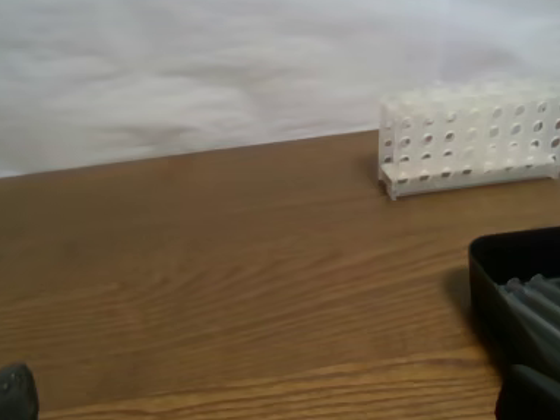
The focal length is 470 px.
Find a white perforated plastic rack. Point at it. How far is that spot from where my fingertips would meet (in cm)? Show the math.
Where the fingertips would meet: pixel (265, 393), depth ≈ 9.7 cm
White perforated plastic rack: pixel (477, 141), depth ≈ 45.6 cm
Forward = object depth - fingertip depth = 45.6 - 9.7 = 35.9 cm
Right of the fingertips ≈ 20.5 cm
Down from the fingertips ≈ -11.1 cm
Distance = √(forward² + right² + down²) = √(35.9² + 20.5² + (-11.1)²) = 42.8 cm
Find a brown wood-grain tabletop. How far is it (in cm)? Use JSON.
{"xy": [173, 277], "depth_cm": 40.4}
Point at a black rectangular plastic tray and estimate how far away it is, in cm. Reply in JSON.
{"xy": [489, 302], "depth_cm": 30.8}
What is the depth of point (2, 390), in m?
0.086
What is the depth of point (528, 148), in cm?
46.4
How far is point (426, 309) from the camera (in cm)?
34.1
